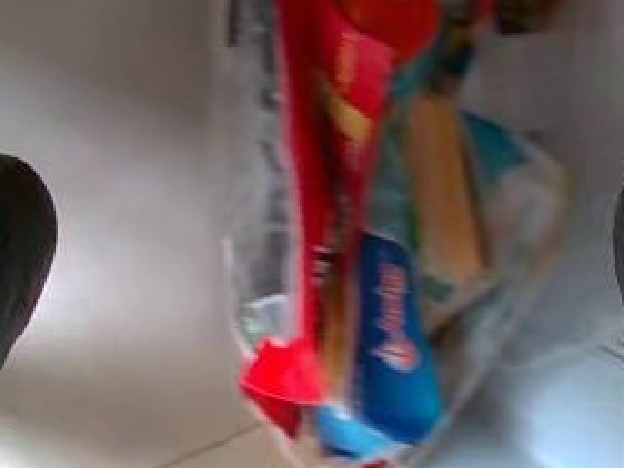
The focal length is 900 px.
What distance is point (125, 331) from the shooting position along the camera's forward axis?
2.176ft

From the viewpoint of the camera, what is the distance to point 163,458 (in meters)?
0.71

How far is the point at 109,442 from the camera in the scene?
69.1 centimetres

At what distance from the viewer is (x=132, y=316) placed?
0.67 meters

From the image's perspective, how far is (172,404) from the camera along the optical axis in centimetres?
70.0

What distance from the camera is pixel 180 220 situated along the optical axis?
65.7 cm
